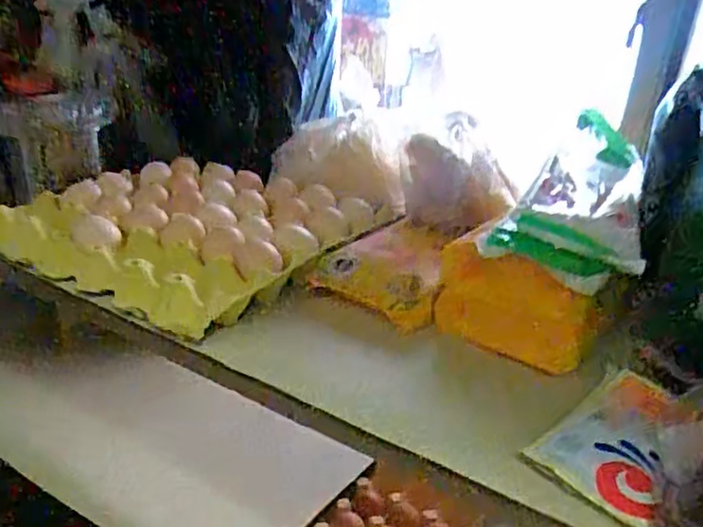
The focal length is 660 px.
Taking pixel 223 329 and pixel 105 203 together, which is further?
pixel 105 203

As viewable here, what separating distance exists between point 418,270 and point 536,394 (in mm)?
139

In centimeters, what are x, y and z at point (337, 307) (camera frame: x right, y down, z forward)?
(-1.2, 3.8, 54.6)

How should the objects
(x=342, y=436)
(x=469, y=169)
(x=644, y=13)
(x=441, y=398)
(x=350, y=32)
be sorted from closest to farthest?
(x=342, y=436), (x=441, y=398), (x=469, y=169), (x=644, y=13), (x=350, y=32)

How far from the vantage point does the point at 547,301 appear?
0.484m

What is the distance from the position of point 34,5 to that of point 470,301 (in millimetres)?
659

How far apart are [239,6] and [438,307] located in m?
0.476

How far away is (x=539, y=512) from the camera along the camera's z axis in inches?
14.69

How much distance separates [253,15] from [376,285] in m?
0.426

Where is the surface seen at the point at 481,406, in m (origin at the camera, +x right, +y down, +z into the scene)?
(0.095, 0.106, 0.486)

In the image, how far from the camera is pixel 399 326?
0.538 metres

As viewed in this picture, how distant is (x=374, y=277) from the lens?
557mm

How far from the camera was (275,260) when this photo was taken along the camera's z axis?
0.542 meters

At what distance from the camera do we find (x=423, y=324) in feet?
1.750

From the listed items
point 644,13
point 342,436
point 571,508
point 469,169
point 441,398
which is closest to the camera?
point 571,508

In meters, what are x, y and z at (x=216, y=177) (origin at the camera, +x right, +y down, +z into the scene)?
(-0.153, -0.096, 0.747)

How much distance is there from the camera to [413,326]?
21.06 inches

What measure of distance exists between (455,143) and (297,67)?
0.869ft

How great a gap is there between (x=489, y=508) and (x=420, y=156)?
0.417 metres

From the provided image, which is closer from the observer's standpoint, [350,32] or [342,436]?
[342,436]

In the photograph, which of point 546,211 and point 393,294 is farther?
point 393,294

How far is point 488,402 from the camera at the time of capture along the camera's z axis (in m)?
0.487

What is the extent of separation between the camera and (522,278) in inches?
19.20
